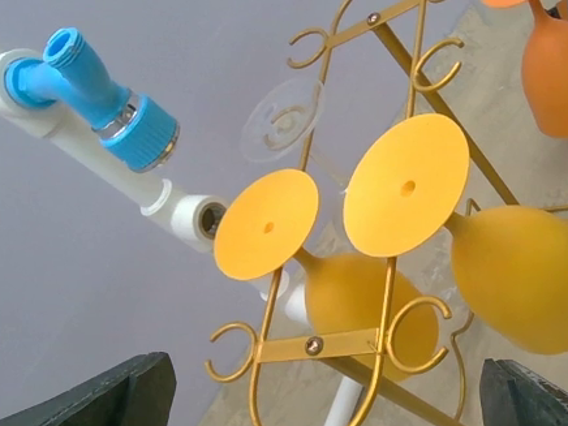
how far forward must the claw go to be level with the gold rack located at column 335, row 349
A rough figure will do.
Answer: 7 centimetres
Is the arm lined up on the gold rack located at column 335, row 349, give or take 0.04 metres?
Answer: no
